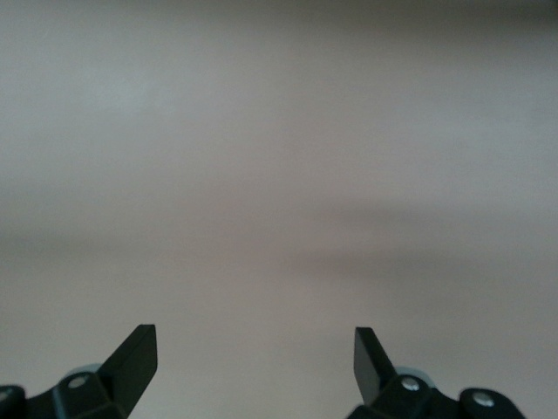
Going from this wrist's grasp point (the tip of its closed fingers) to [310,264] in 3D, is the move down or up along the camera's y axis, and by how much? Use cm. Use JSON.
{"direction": "down", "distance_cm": 3.2}

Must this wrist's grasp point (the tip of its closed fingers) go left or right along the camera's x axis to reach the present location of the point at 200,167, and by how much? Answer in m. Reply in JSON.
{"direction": "left", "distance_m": 0.117}

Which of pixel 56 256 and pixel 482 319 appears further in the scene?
pixel 482 319

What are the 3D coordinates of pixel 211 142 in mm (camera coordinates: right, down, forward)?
(-110, -107, 531)

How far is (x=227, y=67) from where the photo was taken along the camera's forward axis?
50.9cm

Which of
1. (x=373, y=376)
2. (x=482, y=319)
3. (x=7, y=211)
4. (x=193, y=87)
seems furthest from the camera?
(x=482, y=319)

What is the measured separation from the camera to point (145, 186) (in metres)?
0.543

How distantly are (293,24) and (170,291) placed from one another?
0.473 meters

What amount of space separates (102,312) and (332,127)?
0.502 m

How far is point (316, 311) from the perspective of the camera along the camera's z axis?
591mm

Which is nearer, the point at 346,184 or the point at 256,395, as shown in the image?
the point at 346,184

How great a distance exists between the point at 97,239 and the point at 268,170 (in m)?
0.308

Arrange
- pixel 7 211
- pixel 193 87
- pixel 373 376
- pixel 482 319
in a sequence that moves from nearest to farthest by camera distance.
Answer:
1. pixel 373 376
2. pixel 193 87
3. pixel 7 211
4. pixel 482 319

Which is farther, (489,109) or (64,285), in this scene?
(64,285)

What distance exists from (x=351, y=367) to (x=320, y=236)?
0.837 feet

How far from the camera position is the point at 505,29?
1.659ft

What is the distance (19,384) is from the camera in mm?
607

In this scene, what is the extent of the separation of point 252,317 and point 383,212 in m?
0.288

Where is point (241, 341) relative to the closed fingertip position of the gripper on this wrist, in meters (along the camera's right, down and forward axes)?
(-0.061, 0.173, 0.436)

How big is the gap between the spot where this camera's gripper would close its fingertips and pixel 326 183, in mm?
405

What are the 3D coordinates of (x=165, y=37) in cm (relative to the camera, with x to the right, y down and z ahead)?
(-17.3, -25.8, 49.9)

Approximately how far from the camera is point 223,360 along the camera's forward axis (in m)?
0.607

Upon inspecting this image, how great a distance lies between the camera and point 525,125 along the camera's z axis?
1.753 feet

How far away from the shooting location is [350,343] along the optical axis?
1.982 ft

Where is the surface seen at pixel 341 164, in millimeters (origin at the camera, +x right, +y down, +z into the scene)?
(96, -74, 541)

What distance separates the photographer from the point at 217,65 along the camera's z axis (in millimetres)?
509

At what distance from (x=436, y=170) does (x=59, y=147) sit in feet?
1.982
